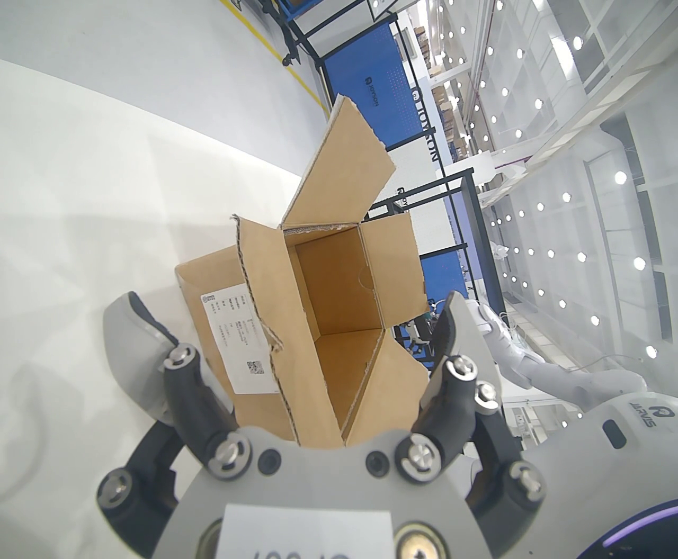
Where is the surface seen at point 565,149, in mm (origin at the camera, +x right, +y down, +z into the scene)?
(4187, -2341, 4062)

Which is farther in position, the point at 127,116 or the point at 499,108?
the point at 499,108

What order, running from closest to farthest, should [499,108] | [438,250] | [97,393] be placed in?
[97,393]
[438,250]
[499,108]

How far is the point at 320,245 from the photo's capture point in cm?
54.8

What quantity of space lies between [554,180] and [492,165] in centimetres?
134.9

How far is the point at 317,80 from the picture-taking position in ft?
10.389

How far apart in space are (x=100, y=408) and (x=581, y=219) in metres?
6.166

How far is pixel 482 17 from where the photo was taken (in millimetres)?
3521

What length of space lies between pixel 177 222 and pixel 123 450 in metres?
0.254

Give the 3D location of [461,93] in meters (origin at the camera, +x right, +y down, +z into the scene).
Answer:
(2.748, -3.815, 4.836)

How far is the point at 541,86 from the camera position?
3.709 metres

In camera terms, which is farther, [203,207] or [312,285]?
[312,285]

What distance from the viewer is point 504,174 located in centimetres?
475.5

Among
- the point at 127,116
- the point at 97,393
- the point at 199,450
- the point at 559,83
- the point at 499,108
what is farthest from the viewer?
the point at 499,108

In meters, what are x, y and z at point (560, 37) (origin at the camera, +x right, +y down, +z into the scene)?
(3.313, -3.460, 3.049)

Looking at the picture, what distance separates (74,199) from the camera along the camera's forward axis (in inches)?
8.88

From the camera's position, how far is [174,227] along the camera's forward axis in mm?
316

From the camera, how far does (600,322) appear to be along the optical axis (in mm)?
4082

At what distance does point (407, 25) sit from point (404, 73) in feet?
4.393

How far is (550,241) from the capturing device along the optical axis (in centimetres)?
480.6

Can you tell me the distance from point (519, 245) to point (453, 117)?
3210mm

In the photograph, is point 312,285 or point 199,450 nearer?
point 199,450

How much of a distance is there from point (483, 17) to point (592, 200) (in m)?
3.373
